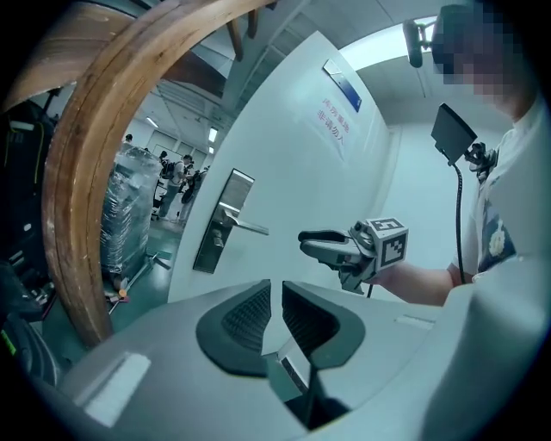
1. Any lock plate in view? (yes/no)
Yes
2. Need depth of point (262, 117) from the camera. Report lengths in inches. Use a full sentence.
The scene depth at point (262, 117) is 12.4in.
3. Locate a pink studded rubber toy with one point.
I don't see the pink studded rubber toy anywhere in the frame.
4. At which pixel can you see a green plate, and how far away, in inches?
I'd need a view that shows the green plate, and this one doesn't.
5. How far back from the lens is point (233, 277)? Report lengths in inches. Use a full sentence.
From the viewpoint of this photo, point (233, 277) is 16.5in away.
